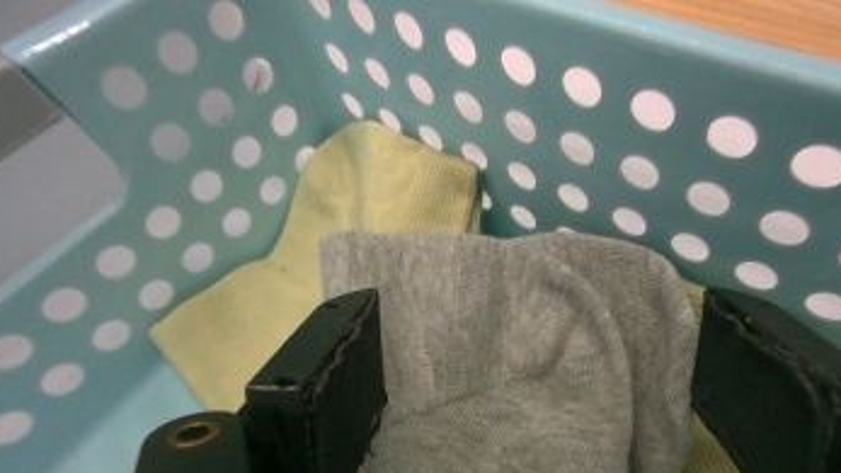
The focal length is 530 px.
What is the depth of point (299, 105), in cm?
15.7
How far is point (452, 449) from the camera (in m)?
0.11
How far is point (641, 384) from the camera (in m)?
0.11
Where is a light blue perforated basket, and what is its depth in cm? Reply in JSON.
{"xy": [808, 175], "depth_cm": 9.0}
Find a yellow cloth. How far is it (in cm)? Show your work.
Location: (381, 185)
Edge pixels: (167, 358), (442, 155)
Size in the image = sqrt((442 - 167)^2 + (358 - 155)^2) = 342 px
True size ≈ 9.5 cm
Distance = focal length * true size / size in the image = 530 * 9.5 / 342 = 14.7 cm
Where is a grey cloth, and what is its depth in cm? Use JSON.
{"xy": [529, 445], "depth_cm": 11.0}
